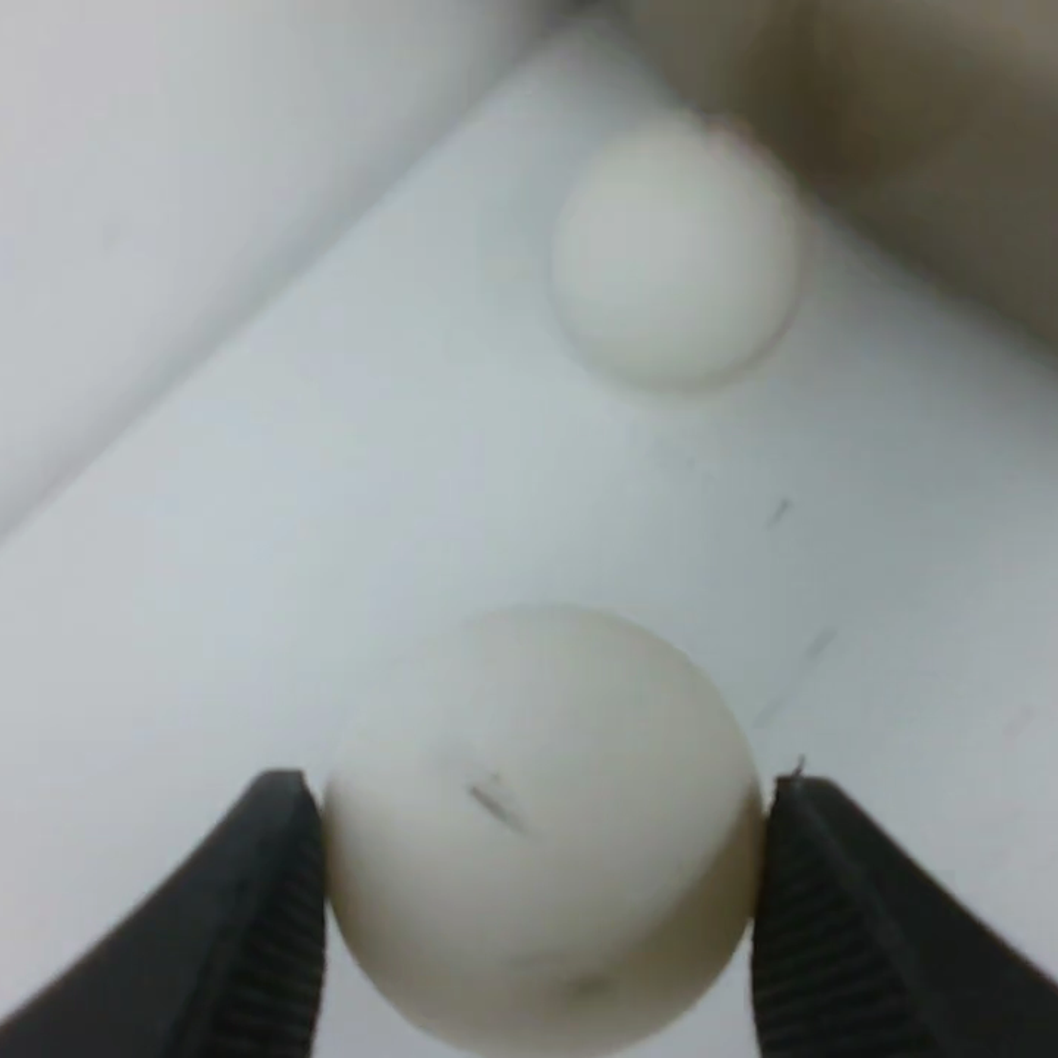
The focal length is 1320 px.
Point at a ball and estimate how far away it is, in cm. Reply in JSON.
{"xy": [544, 795], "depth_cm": 10.5}
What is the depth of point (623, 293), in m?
0.203
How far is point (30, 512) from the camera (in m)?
0.233
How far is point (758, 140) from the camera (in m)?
0.221
